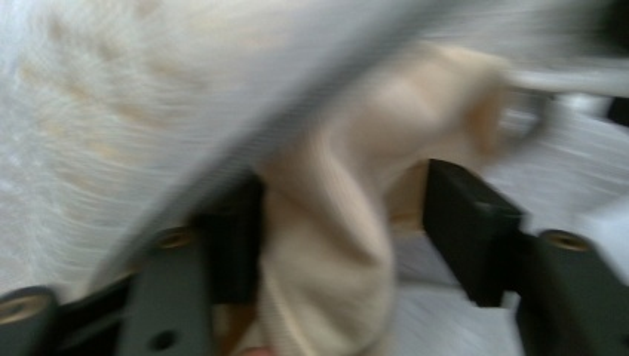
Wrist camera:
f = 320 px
What's the camera depth reading for the spot at (565, 202)? A rough figure will do. That's 20 centimetres.
What's the camera depth reading for the spot at (347, 330)? A rough figure will do. That's 8 centimetres.
What's the camera depth reading for the spot at (377, 284)? A rough figure will do. That's 8 centimetres.
What's the camera depth reading for the spot at (497, 333)? A rough figure will do. That's 14 centimetres.
What's the camera depth reading for the spot at (344, 281)? A rough figure will do. That's 8 centimetres.
What's the camera depth reading for the spot at (322, 258)? A rough figure will do. That's 8 centimetres.
Report the point-to-point distance between the spot at (407, 310) and the spot at (565, 202). A rough figure will do. Looks like 14 centimetres.
